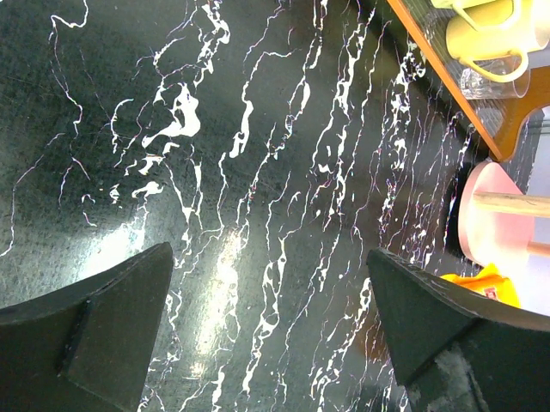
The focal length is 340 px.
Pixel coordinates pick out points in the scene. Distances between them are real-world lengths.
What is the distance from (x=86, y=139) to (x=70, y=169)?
2.2cm

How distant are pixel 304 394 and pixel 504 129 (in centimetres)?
59.0

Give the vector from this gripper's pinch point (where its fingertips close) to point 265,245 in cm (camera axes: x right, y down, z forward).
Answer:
(-0.9, 1.6, 17.3)

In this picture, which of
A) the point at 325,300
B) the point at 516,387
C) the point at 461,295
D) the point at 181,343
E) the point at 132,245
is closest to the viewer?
the point at 516,387

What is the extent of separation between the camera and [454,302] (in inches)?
3.41

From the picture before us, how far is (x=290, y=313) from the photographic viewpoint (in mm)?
355

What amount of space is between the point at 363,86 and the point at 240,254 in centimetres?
24.1

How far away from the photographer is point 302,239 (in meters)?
0.353

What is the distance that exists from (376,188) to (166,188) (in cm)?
27.0

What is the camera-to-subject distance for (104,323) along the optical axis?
3.38 inches

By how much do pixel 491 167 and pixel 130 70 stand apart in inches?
23.21

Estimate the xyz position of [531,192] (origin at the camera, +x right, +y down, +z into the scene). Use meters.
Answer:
(0.644, -0.042, 0.836)

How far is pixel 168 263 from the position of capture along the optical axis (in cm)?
14.3

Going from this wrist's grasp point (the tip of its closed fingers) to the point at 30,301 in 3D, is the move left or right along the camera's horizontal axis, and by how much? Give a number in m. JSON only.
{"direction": "left", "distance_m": 0.056}

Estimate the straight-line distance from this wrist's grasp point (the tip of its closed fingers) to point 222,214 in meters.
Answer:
0.148

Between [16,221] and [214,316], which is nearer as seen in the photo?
[16,221]

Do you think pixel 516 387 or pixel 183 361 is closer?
pixel 516 387

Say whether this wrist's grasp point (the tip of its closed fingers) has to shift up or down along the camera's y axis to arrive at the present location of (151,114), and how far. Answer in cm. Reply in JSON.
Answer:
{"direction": "up", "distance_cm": 8.8}

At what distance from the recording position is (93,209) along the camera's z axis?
0.743 ft

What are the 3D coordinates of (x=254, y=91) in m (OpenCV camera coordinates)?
(-0.019, -0.104, 0.295)

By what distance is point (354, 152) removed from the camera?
0.389 metres

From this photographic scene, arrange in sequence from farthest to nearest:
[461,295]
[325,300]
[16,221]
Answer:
[325,300] → [16,221] → [461,295]

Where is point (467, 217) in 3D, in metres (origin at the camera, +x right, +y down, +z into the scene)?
(0.312, 0.014, 0.544)

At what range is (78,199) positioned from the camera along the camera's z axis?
0.220 meters

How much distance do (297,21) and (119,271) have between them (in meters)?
0.297

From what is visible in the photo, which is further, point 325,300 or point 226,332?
point 325,300

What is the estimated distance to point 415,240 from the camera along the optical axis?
1.643 ft
